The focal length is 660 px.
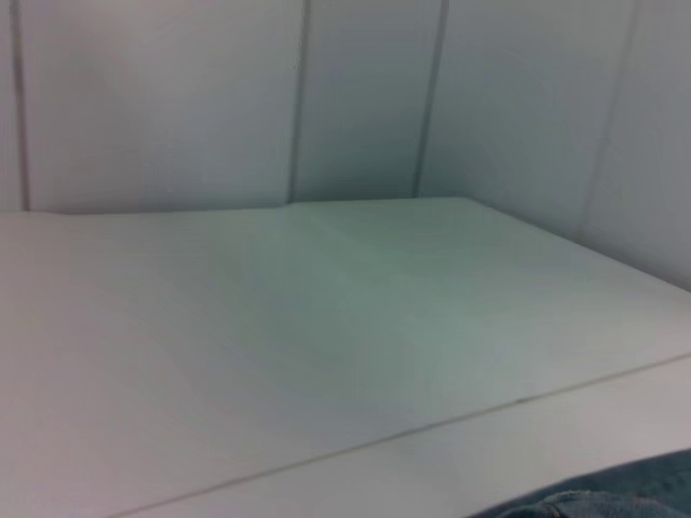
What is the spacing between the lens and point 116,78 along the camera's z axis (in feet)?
2.855

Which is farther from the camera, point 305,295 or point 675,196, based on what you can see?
point 675,196

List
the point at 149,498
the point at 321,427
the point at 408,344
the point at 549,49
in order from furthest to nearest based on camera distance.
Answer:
the point at 549,49 > the point at 408,344 > the point at 321,427 > the point at 149,498

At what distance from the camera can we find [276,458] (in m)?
0.468

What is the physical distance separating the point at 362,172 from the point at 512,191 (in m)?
0.288

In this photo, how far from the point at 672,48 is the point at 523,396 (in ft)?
2.158

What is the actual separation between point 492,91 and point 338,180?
344mm

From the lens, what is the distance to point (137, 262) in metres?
0.763

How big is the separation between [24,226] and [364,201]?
1.828ft

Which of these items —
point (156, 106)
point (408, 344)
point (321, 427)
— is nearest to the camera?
point (321, 427)

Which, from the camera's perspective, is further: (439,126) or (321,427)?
(439,126)

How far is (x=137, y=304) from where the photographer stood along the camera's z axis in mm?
661

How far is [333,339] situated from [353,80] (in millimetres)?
582

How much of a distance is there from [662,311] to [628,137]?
0.324 metres

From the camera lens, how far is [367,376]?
593 millimetres

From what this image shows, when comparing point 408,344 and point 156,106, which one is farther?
point 156,106

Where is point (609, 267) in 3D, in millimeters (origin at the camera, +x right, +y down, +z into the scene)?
(410, 7, 1003)

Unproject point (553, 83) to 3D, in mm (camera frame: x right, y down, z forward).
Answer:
(368, -306, 1135)

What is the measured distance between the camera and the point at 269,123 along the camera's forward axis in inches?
40.16

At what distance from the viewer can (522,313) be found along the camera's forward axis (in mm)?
780

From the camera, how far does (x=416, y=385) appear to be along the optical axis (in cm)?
58.9

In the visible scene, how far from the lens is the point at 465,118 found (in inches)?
50.24

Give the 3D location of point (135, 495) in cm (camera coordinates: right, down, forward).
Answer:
(-12.7, 14.7, 41.6)
